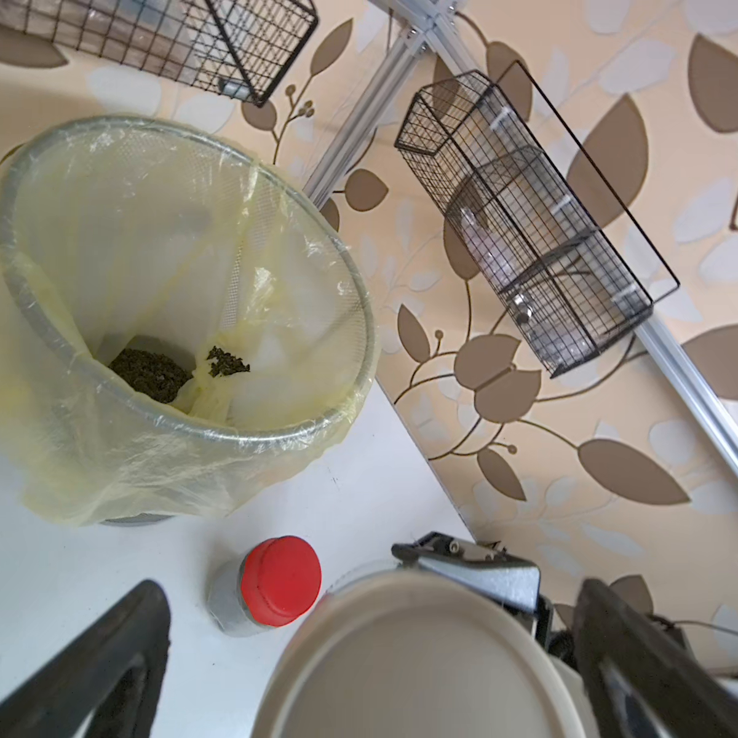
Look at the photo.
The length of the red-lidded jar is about 0.121 metres.
